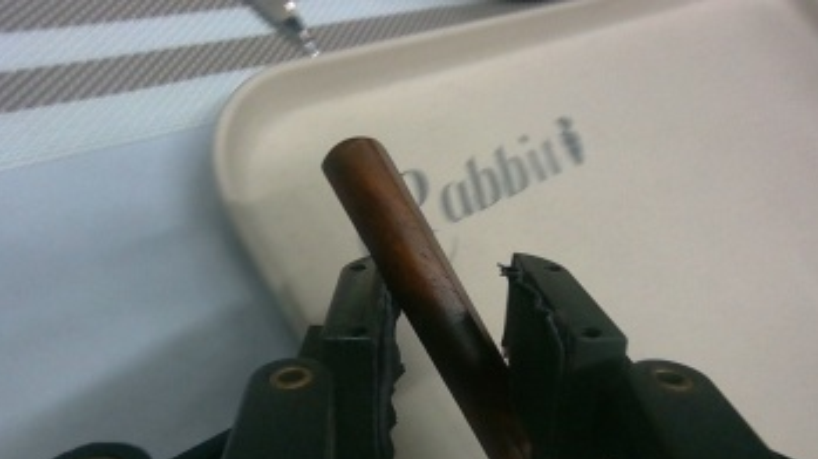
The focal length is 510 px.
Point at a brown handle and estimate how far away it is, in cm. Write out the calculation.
Location: (364, 176)
Endpoints: (439, 371), (490, 342)
Span in the image = √((490 - 439)² + (371 - 342)²) = 59 px
Real span ≈ 1.0 cm
Depth = focal length · real span / span in the image = 510 · 1.0 / 59 = 8.6 cm
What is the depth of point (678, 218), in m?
0.191
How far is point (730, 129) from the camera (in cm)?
22.9
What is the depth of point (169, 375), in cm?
10.9
